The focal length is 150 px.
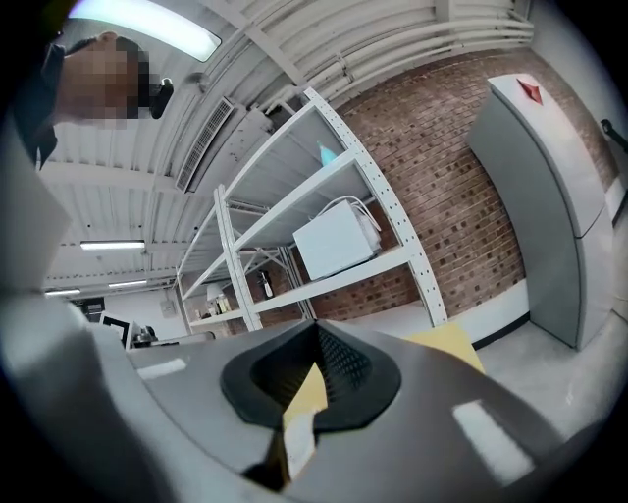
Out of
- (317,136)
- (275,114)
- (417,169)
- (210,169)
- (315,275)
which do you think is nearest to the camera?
(315,275)

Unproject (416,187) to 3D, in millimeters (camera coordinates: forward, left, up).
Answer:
(935, -726, 448)

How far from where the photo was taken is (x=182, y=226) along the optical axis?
234.1 centimetres

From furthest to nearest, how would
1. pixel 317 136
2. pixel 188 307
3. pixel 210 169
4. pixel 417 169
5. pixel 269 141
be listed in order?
1. pixel 188 307
2. pixel 210 169
3. pixel 417 169
4. pixel 317 136
5. pixel 269 141

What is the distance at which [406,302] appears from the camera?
983 mm

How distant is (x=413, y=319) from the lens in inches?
28.97

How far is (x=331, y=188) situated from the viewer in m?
0.717

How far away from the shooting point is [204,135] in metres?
0.994

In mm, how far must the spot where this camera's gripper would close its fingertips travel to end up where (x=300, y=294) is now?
562

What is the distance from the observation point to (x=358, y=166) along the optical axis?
0.587 meters

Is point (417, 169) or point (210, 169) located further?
point (210, 169)

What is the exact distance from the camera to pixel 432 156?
852 mm

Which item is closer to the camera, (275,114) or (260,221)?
(260,221)

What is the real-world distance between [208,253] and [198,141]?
1.353 m

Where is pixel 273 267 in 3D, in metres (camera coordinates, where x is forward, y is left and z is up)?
(1.622, 0.509, -0.227)

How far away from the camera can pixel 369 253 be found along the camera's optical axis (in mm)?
518

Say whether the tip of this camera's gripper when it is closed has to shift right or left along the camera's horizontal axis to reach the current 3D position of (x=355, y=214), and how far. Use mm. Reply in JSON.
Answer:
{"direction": "right", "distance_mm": 150}

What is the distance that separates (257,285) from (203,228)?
0.912 m

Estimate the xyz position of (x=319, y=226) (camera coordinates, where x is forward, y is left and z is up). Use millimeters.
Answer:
(610, -4, 88)

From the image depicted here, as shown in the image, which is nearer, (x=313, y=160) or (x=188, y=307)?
(x=313, y=160)

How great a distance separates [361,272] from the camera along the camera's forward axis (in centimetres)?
51.1

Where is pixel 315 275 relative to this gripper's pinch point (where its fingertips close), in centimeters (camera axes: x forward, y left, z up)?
(52.3, 0.5, -6.7)

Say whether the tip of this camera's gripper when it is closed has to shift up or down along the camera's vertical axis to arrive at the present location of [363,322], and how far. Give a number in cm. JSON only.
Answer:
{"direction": "down", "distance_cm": 50.6}

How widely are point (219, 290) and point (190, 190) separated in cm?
131.7

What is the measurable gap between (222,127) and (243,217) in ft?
3.013

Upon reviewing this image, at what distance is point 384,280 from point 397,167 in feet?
2.903

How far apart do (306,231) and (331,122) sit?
1.653 feet
